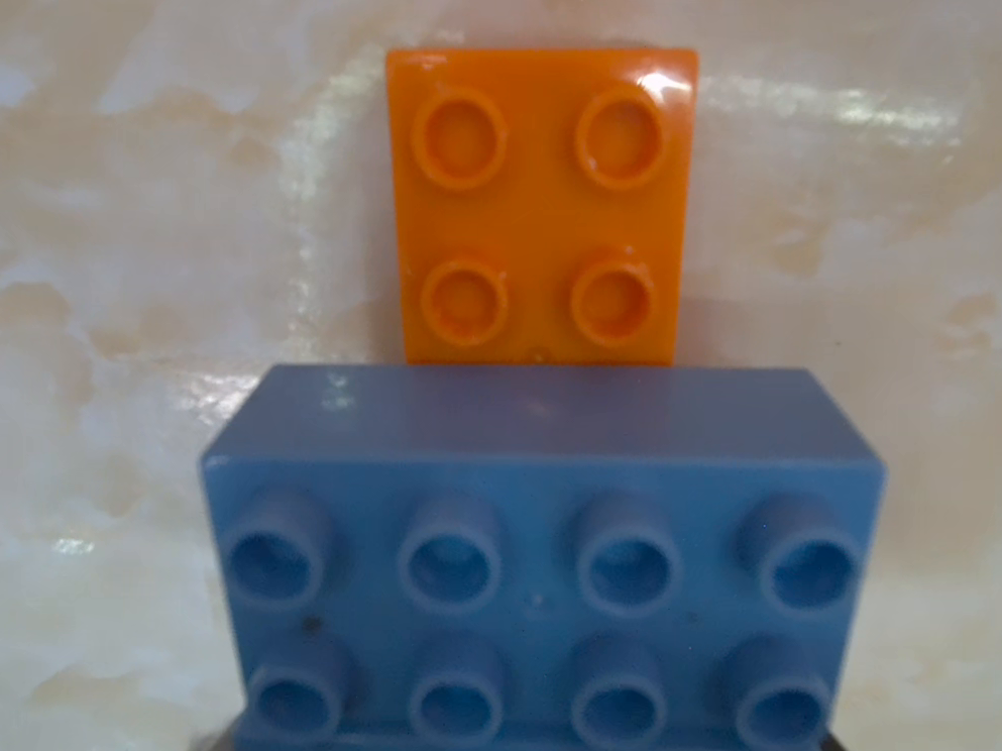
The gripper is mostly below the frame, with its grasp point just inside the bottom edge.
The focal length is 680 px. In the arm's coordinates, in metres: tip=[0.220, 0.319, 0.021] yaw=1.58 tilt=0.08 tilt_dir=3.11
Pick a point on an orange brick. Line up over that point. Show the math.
Orange brick: at (534, 247)
Going straight down, the gripper lands at: (510, 742)
Error right in the image: about 0.003 m
Error up in the image: about 0.065 m
Image right, in the arm's axes = (cos(yaw), sin(yaw)) = (cos(1.58), sin(1.58)) = (-0.009, 1.000)
Image up, in the arm's axes = (-sin(yaw), cos(yaw)) = (-1.000, -0.009)
Move = error right * image right + error up * image up = 0.003 * (-0.009, 1.000) + 0.065 * (-1.000, -0.009) = (-0.065, 0.002) m
New position = tip + move = (0.220, 0.319) + (-0.065, 0.002) = (0.155, 0.321) m
Distance to move = sqrt((-0.065)^2 + 0.002^2) = 0.065 m
Lined up to begin with (within 0.02 m)? 0.065 >= 0.02, so no
